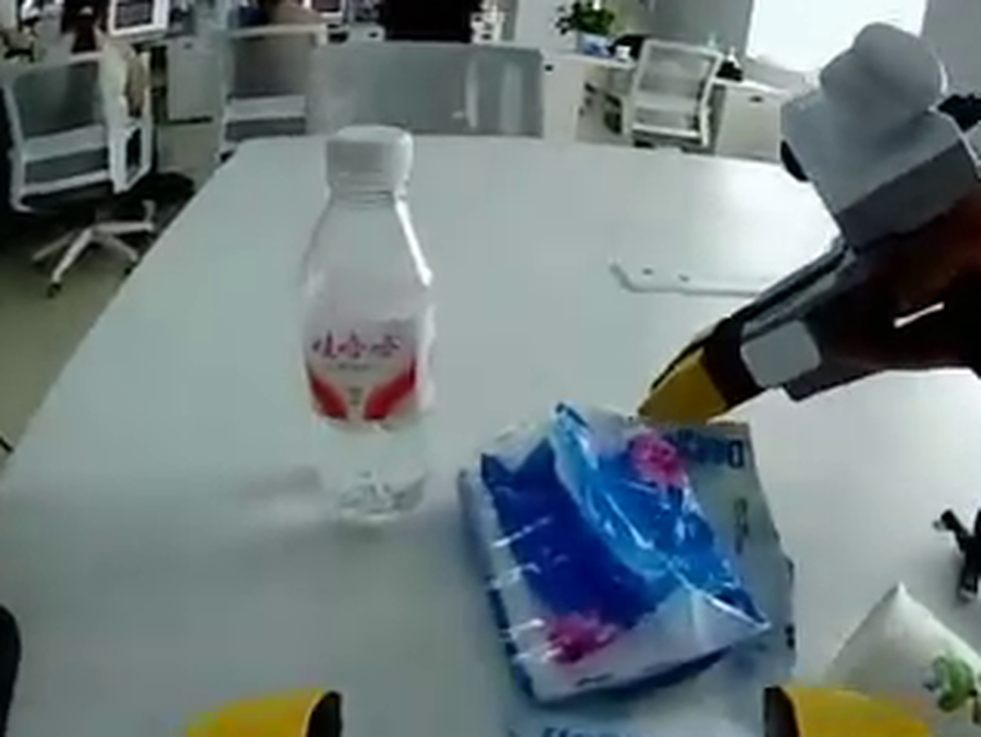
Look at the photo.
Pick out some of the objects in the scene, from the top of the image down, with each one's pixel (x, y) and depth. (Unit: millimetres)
- office chair: [266, 72], 1983 mm
- office chair: [424, 87], 1016 mm
- office chair: [667, 94], 3060 mm
- office chair: [69, 146], 1724 mm
- clear plastic bottle: [368, 319], 233 mm
- blue plastic package: [603, 562], 249 mm

